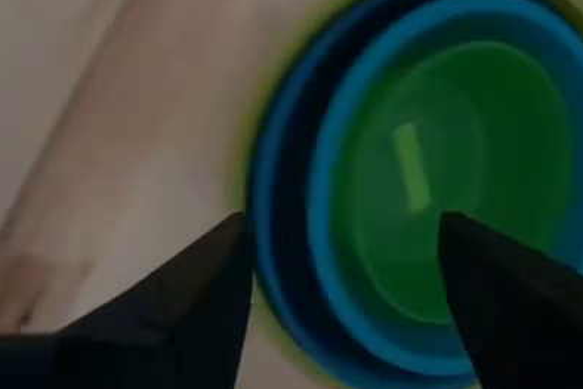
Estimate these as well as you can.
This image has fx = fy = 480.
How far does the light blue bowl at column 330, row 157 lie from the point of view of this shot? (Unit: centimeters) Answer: 16.7 cm
